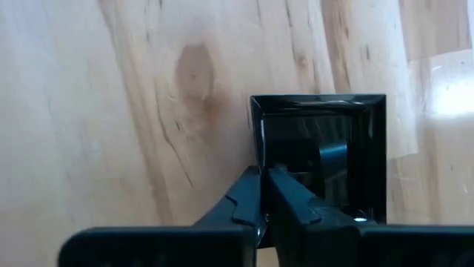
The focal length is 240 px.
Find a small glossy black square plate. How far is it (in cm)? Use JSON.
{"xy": [320, 133], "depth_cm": 10.8}
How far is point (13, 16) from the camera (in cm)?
8.9
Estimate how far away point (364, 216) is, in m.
0.108
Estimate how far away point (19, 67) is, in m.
0.090
